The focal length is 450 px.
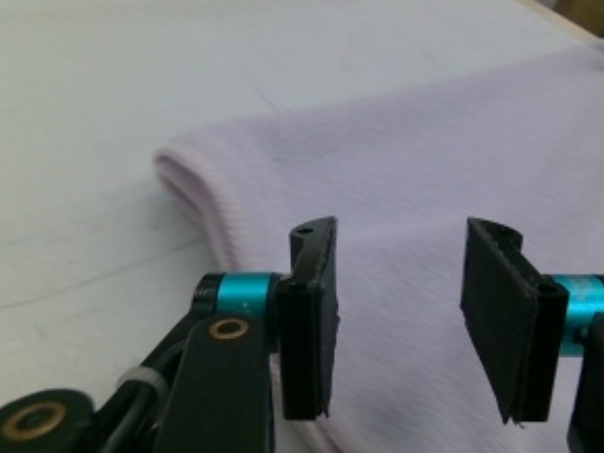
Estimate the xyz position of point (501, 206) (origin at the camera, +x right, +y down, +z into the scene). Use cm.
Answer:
(8.8, -0.9, 19.1)

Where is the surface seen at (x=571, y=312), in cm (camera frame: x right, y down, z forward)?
(4.7, 1.5, 7.2)

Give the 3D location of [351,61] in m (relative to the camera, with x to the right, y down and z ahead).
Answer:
(0.031, -0.100, 0.273)

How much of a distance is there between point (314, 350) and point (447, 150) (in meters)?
0.160

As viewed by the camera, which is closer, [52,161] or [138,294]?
[138,294]

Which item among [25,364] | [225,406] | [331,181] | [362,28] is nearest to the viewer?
[225,406]

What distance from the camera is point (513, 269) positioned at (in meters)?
0.077

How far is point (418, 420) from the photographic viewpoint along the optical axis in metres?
0.128

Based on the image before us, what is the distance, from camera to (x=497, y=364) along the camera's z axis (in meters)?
0.081

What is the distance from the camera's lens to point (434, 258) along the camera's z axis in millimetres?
167

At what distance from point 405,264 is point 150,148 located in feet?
0.368

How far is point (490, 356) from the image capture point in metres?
0.084

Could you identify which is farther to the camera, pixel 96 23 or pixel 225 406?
pixel 96 23

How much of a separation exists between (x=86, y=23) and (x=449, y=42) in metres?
0.235

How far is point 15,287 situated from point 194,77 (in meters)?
0.132

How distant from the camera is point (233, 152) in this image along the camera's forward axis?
0.170m

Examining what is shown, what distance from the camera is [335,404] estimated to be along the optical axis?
0.421 ft

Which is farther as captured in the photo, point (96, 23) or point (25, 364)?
point (96, 23)

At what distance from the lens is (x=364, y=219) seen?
175mm

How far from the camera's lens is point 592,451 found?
0.205 ft

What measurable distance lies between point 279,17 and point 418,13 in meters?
0.124

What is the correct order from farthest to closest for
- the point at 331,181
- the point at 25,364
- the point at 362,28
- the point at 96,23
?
1. the point at 362,28
2. the point at 96,23
3. the point at 331,181
4. the point at 25,364

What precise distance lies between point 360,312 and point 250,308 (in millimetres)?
76
